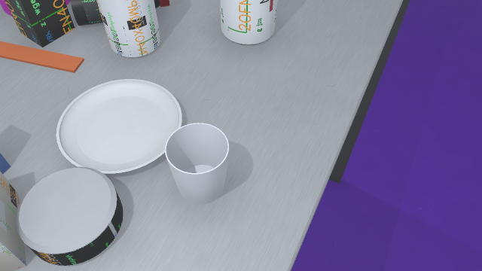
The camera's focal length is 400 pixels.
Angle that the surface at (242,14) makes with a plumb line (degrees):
0
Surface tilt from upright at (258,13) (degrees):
0
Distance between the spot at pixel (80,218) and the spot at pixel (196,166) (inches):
5
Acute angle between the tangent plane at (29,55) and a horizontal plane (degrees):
0
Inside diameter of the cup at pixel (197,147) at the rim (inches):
2
